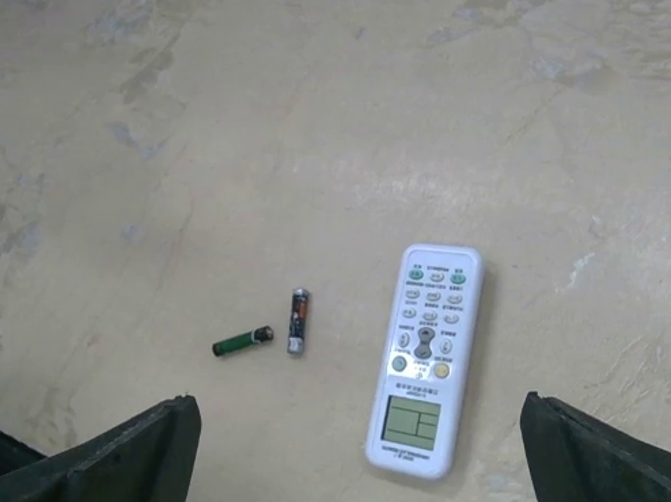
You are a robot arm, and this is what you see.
> how much to nudge the hand left or right for the green battery at (x=254, y=337)
a. 7.2 centimeters left
b. 7.2 centimeters right
a
> how far do the fingers have to go forward to get to the green battery at (x=254, y=337)
a. 16.5 centimeters
b. 11.3 centimeters
a
> In gripper-forward terms, how far away is the white remote control at (x=414, y=418) from the tips?
a. 5.6 centimeters
b. 9.3 centimeters
c. 15.6 centimeters
b
> For alignment with the white remote control at (x=414, y=418), would you move the gripper left or right?
a. right
b. left
a
